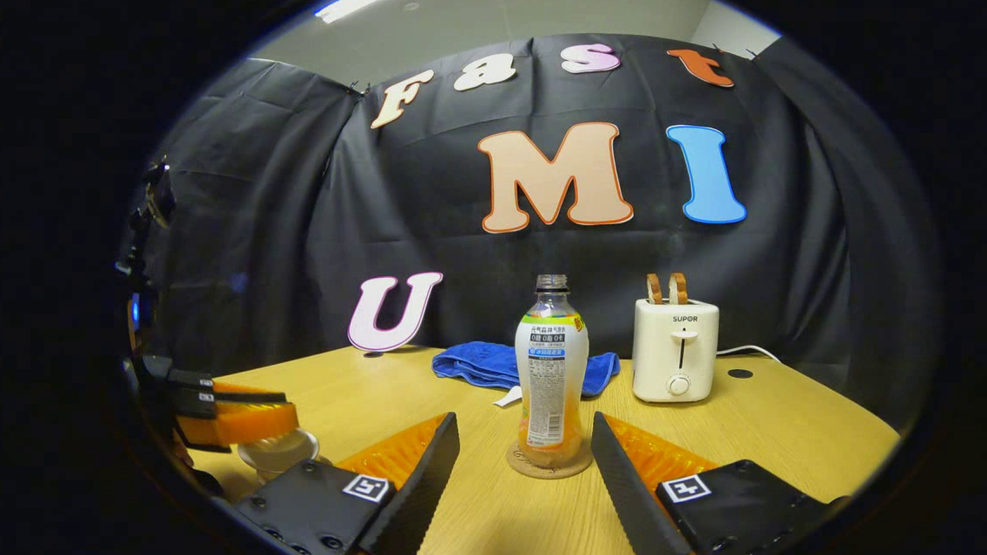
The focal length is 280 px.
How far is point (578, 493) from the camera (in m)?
0.204
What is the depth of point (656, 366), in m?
0.379
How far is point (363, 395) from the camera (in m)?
0.410
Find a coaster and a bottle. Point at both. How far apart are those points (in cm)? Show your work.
Coaster: pixel (536, 472), depth ≈ 24.1 cm
Bottle: pixel (551, 334), depth ≈ 22.4 cm
Gap across the image ≈ 17.3 cm
Depth gap = 24.1 − 22.4 = 1.7 cm
Distance = √(gap across the image² + depth gap²) = √(17.3² + 1.7²) = 17.4 cm
